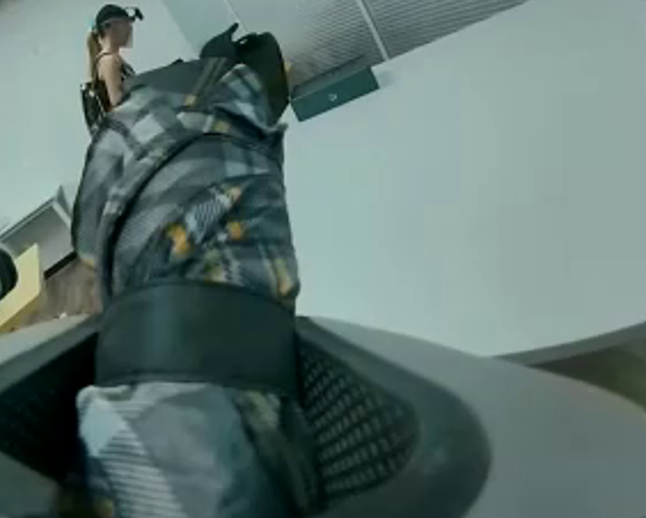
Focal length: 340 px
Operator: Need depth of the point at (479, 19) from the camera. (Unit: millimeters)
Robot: Approximately 1105 millimeters.
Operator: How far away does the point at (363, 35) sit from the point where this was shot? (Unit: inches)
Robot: The point at (363, 35) sits about 59.0 inches away.
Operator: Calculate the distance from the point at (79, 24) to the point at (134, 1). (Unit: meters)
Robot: It comes to 0.577 meters.
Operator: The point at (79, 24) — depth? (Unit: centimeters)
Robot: The point at (79, 24) sits about 201.8 centimeters away.
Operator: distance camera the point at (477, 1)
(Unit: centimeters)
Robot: Somewhere near 105.3 centimeters.
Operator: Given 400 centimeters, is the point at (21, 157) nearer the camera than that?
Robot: Yes.
